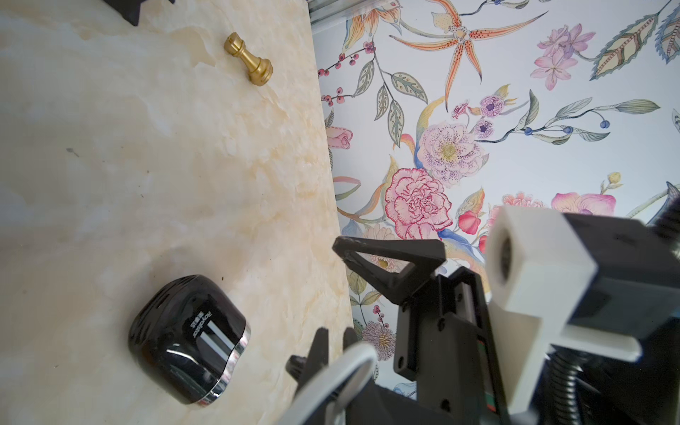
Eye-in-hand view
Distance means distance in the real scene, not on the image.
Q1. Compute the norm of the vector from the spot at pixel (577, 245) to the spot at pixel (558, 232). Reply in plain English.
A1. Going straight from the spot at pixel (577, 245) to the spot at pixel (558, 232) covers 0.3 inches.

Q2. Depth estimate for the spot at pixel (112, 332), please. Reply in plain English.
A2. The distance from the camera to the spot at pixel (112, 332) comes out to 5.1 inches.

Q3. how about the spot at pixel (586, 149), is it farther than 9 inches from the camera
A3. Yes

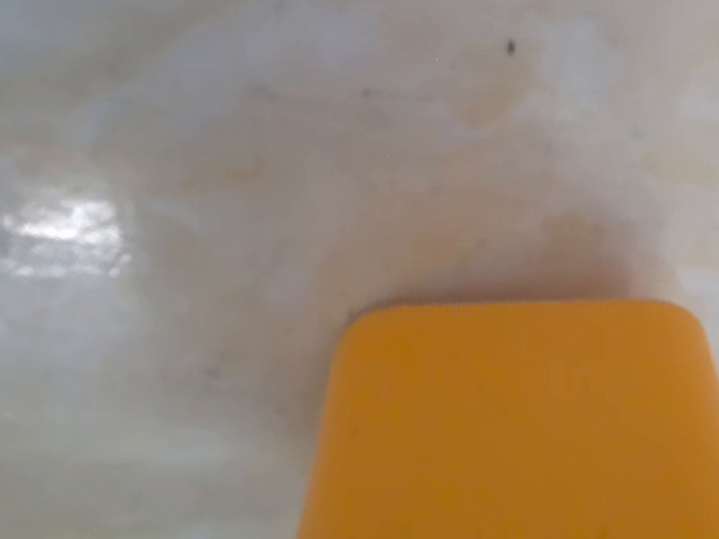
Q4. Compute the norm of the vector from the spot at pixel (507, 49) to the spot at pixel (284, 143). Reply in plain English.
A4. Going straight from the spot at pixel (507, 49) to the spot at pixel (284, 143) covers 1.0 inches.

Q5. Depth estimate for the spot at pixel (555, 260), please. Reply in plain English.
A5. The distance from the camera to the spot at pixel (555, 260) comes out to 3.5 inches.

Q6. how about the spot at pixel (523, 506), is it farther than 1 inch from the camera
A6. Yes

